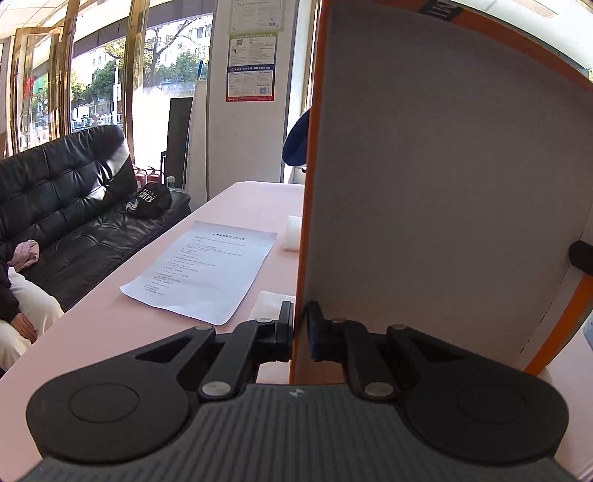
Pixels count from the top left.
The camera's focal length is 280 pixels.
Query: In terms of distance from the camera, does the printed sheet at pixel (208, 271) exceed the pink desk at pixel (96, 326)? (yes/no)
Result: yes
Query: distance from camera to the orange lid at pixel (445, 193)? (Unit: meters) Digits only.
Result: 0.13
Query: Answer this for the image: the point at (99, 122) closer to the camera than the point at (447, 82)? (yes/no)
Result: no
